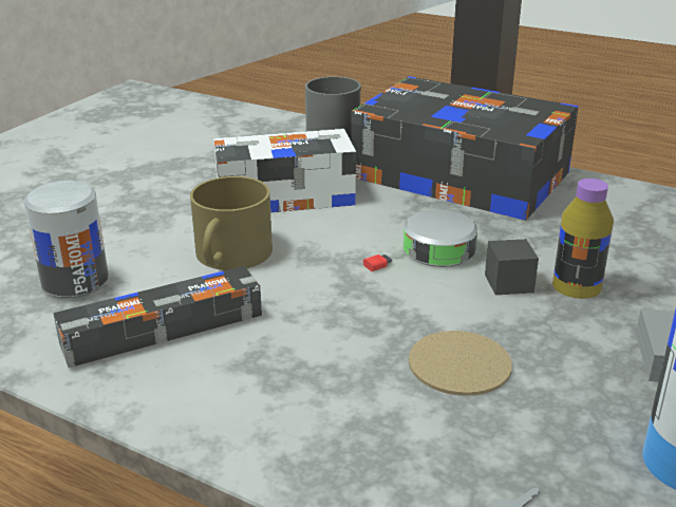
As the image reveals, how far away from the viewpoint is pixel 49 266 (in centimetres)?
90.6

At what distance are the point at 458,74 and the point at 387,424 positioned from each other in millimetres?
2029

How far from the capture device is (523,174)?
1056 mm

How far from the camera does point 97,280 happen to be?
93.2cm

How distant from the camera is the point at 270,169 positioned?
1.072m

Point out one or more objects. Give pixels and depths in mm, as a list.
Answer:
- can [439,238]: 971 mm
- block [511,266]: 916 mm
- box [156,315]: 837 mm

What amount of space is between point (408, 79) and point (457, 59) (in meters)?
1.418

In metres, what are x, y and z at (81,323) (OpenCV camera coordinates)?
(-0.246, 0.067, 0.817)

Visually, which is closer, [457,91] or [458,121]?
[458,121]

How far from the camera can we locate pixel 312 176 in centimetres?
108.8

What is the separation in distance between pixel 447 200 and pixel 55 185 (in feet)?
1.624

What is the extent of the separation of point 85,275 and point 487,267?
1.443 feet

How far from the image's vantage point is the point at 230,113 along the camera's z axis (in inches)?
55.80

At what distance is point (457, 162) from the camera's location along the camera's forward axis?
1095 millimetres

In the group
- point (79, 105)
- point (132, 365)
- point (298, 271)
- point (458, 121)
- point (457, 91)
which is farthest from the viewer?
point (79, 105)

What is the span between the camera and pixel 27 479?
195.2 cm

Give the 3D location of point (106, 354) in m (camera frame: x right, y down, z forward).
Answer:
(-0.226, 0.098, 0.831)

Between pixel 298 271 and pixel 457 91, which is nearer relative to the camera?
pixel 298 271
